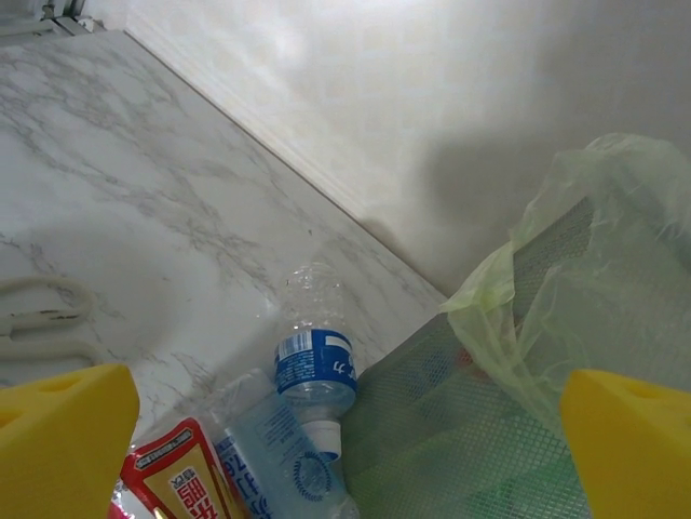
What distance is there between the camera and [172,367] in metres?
0.302

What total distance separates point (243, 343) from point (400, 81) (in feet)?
1.129

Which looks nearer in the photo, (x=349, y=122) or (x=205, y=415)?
(x=205, y=415)

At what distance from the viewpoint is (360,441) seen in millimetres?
319

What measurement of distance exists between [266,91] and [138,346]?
1.190 feet

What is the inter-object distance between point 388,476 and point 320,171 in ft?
1.318

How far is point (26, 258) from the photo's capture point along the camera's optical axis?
281 mm

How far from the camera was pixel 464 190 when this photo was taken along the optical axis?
1.816 feet

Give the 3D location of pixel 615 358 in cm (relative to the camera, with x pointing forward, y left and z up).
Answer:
(17.4, -11.3, -4.2)

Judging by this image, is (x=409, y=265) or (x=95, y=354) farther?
(x=409, y=265)

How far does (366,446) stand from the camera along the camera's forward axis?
31.1 centimetres

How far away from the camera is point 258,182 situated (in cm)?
50.8

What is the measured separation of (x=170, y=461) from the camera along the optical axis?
0.210 meters

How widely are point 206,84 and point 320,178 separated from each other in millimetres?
188

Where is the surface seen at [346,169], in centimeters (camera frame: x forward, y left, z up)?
(57.0, -0.3, 11.9)

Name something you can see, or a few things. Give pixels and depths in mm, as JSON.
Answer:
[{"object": "red packet", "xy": [173, 476], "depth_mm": 207}, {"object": "blue-labelled bottle", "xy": [315, 362], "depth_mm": 314}]

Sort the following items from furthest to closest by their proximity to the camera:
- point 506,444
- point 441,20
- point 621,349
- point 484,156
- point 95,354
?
point 484,156 > point 441,20 > point 95,354 > point 506,444 > point 621,349

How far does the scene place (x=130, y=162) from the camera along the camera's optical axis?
0.393 meters
